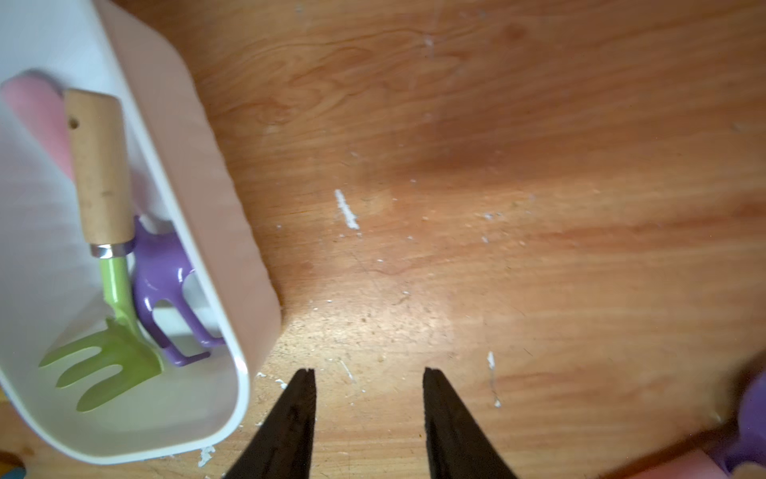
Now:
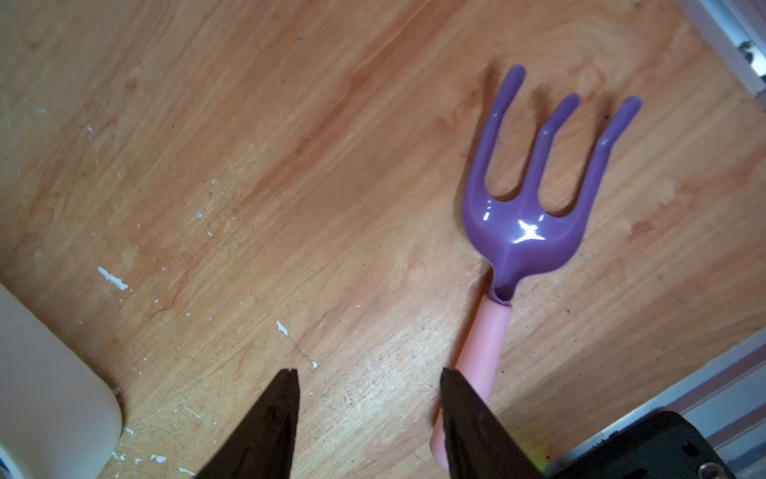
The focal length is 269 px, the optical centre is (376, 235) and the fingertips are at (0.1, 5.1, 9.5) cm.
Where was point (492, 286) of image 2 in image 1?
[720, 451]
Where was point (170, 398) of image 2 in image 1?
[332, 347]
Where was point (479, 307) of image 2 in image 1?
[687, 455]
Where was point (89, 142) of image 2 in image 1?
[419, 57]
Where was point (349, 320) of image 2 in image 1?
[558, 391]
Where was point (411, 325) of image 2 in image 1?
[608, 427]
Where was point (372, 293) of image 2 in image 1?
[597, 384]
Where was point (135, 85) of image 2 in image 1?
[519, 36]
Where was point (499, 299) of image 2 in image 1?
[725, 468]
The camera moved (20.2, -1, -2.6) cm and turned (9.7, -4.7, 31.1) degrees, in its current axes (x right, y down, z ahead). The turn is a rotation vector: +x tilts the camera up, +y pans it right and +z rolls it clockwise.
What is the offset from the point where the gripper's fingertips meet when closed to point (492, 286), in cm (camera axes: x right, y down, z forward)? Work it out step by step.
Same point in image 1: (720, 451)
Lens distortion: small
Corrected for the turn = (720, 451) rotated by (-9.7, 4.7, -31.1) degrees = (924, 286)
Shift in x = 924 - 492 = 432 px
Pixels from centre = 924 - 376 = 548 px
Depth = (focal length * move right - pixels from centre * move ahead) / shift = (269 * 20.2 - 548 * (-2.6)) / 432 = (5433.8 - (-1424.8)) / 432 = 6858.6 / 432 = 15.9 cm
Right of the camera ~ 6.9 cm
Down from the camera ~ 2.8 cm
Offset = (right, down, depth) - fingertips = (6.9, 2.8, 15.9) - (0.1, 5.1, 9.5) = (6.8, -2.3, 6.4) cm
Is that point where the fingertips would close? no
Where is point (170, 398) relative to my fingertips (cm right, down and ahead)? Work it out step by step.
Same point in image 1: (332, 347)
Lens distortion: small
Corrected for the turn = (332, 347) rotated by (-9.7, 4.7, -31.1) degrees = (433, 404)
Shift in x = 433 - 170 = 263 px
Pixels from centre = 433 - 376 = 57 px
Depth = (focal length * move right - pixels from centre * move ahead) / shift = (269 * 20.2 - 57 * (-2.6)) / 263 = (5433.8 - (-148.2)) / 263 = 5582 / 263 = 21.2 cm
Right of the camera ~ -16.3 cm
Down from the camera ~ 12.0 cm
Offset = (right, down, depth) - fingertips = (-16.3, 12.0, 21.2) - (0.1, 5.1, 9.5) = (-16.4, 6.9, 11.7) cm
Is that point where the fingertips would close? no
